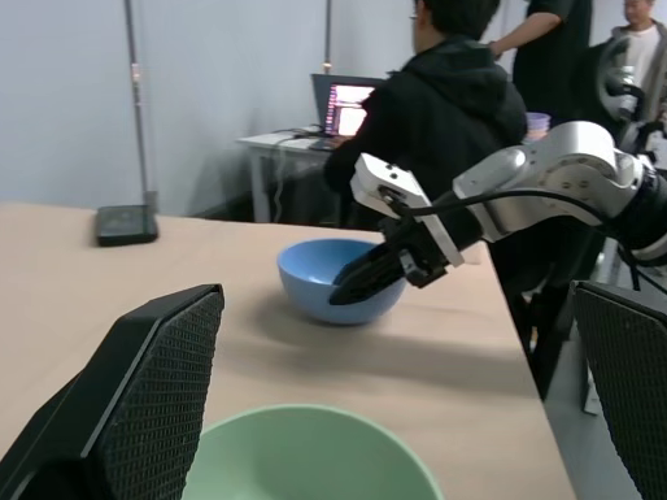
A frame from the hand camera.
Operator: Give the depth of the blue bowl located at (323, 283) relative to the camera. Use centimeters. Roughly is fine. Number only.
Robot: 46
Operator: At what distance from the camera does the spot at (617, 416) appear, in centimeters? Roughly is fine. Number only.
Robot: 8
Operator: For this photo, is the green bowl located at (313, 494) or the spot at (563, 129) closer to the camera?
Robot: green bowl located at (313, 494)
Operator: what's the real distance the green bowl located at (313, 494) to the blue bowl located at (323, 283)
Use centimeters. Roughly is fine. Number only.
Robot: 21
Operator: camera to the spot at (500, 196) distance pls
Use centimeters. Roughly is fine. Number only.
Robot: 38
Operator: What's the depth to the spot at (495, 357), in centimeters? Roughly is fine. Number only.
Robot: 43
